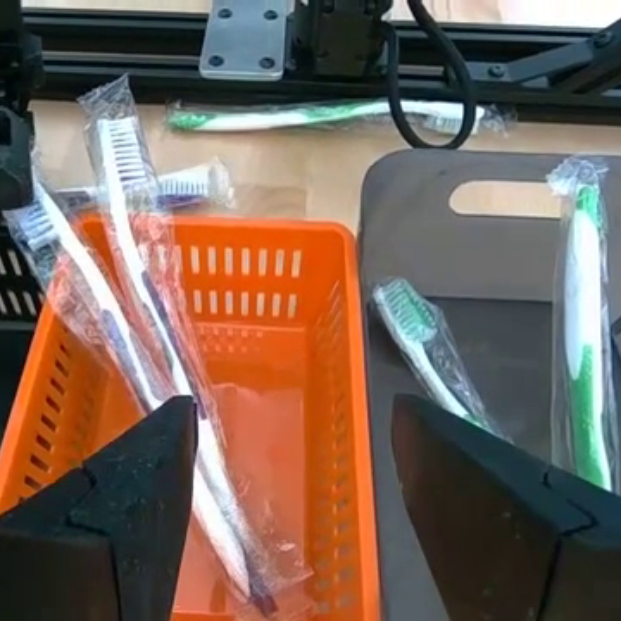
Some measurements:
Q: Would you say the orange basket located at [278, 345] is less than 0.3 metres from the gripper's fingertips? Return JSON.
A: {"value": true}
